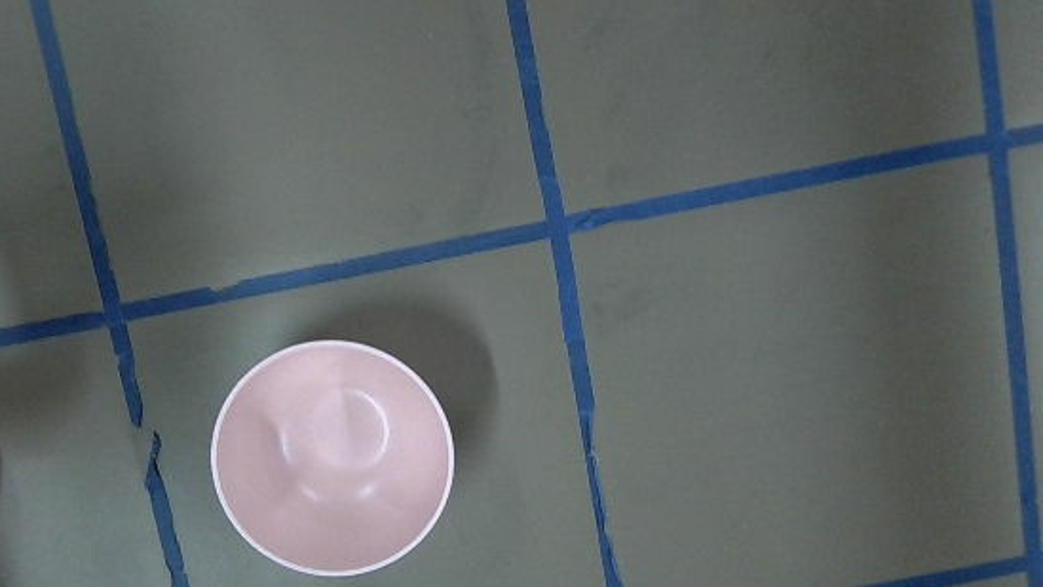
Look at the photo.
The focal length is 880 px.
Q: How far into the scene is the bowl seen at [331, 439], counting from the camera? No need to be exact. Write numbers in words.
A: Forty-eight centimetres.
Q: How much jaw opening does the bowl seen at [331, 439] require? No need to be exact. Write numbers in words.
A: Twelve centimetres.
